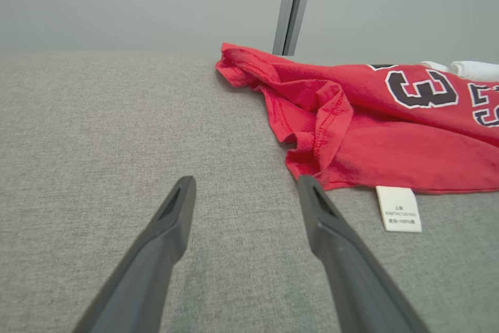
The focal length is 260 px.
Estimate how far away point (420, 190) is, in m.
0.185
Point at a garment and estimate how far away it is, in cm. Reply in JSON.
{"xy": [402, 126], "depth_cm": 21.8}
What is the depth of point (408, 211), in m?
0.169
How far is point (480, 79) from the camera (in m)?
0.299
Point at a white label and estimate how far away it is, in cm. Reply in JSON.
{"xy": [400, 215], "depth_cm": 16.8}
